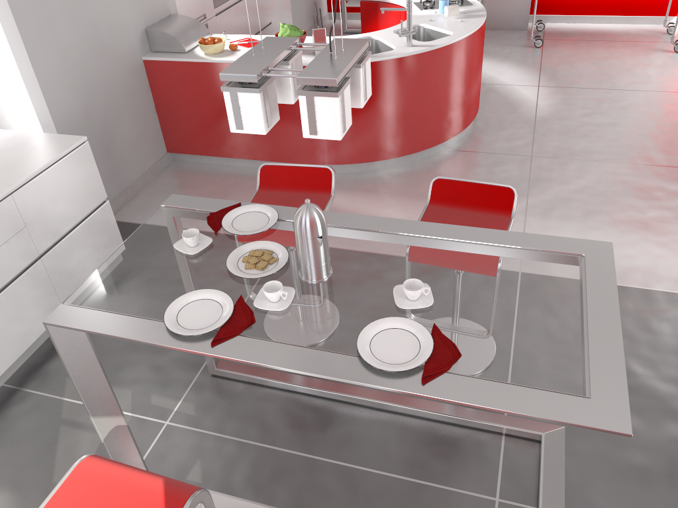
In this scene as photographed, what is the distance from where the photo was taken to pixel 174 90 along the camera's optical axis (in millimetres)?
4493

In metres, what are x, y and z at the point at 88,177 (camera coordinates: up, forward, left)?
(0.44, 3.34, 1.43)

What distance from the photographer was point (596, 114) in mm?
5124

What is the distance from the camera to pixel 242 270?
78.3 inches

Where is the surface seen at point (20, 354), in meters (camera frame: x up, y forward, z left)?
(-0.52, 3.02, 1.64)

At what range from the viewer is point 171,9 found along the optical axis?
4.69 m

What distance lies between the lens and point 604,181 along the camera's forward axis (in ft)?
13.8

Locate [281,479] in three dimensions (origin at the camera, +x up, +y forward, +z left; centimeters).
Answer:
(-95, 246, 24)

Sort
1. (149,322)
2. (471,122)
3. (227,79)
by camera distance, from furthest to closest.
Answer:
(471,122) → (149,322) → (227,79)

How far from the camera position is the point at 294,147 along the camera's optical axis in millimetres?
4477

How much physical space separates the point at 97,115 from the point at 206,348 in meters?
2.93

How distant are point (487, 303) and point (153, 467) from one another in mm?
1668

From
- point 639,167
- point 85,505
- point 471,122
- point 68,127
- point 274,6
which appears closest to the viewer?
point 85,505

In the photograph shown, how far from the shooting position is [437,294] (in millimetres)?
1826

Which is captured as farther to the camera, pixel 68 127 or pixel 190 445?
pixel 68 127

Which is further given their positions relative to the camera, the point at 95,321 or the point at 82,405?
the point at 82,405

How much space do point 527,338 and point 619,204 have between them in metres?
2.75

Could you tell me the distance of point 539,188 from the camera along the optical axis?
165 inches

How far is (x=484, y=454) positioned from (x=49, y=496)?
167 cm

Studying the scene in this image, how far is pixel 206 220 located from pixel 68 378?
138cm

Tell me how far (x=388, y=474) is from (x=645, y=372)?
1.34 metres

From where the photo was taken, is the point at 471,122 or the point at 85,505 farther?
the point at 471,122

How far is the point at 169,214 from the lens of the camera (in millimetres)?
2315
